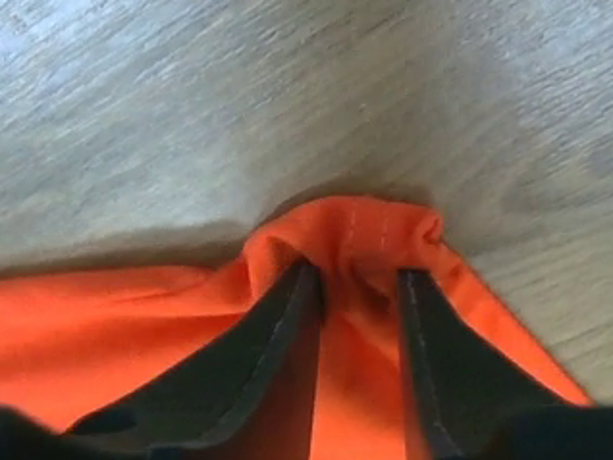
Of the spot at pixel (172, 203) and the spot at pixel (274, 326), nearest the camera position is the spot at pixel (274, 326).
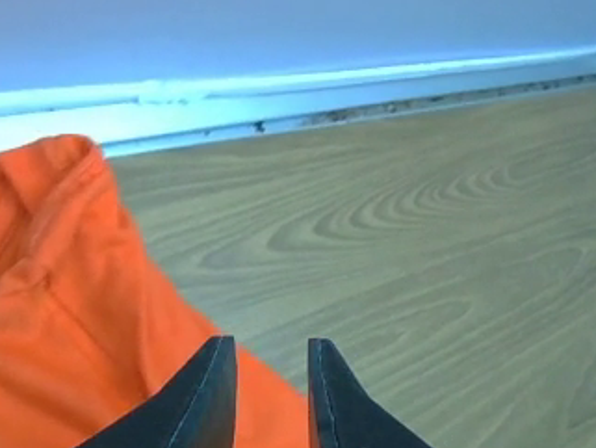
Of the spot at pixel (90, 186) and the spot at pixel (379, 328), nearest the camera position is the spot at pixel (90, 186).
